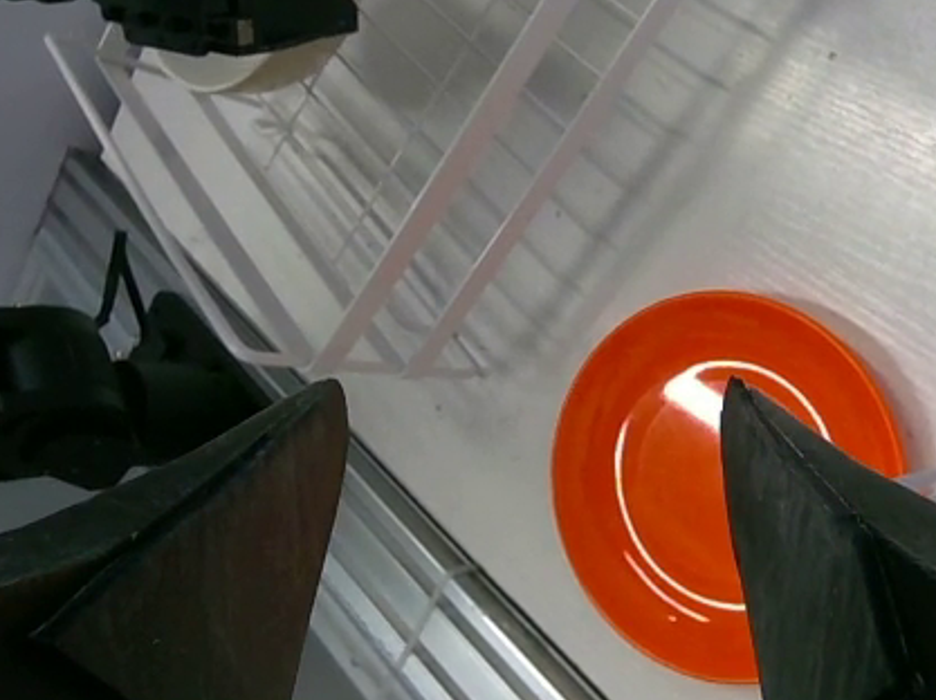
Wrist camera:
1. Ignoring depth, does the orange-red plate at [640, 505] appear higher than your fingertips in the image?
no
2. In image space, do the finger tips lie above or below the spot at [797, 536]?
above
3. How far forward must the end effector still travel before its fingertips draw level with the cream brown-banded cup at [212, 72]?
25.9 centimetres
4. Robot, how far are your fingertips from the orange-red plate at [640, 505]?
24.0 centimetres
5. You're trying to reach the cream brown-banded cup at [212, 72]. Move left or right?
left
